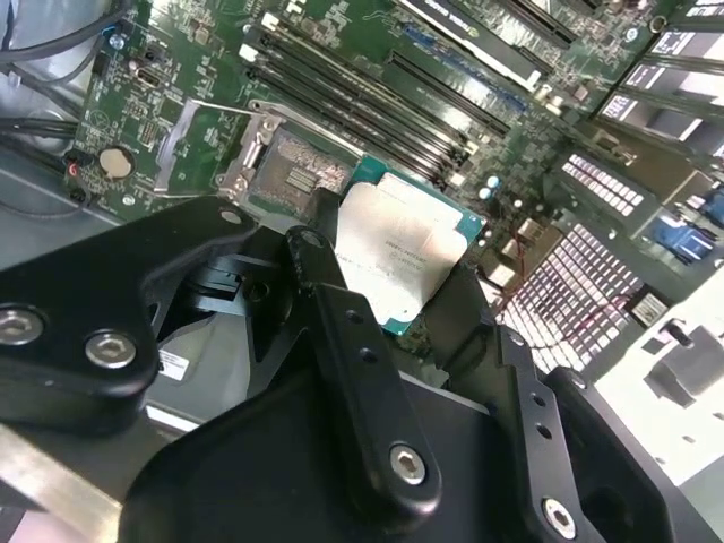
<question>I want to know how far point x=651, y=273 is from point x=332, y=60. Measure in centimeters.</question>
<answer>Somewhere around 21.1 cm.</answer>
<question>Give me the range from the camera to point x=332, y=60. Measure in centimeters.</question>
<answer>Its depth is about 27.1 cm.</answer>
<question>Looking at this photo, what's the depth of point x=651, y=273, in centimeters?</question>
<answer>It's 21.4 cm away.</answer>
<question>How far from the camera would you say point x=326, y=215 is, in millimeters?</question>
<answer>It's 131 mm away.</answer>
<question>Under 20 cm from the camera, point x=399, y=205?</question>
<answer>yep</answer>
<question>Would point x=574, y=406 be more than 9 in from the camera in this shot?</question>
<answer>nope</answer>
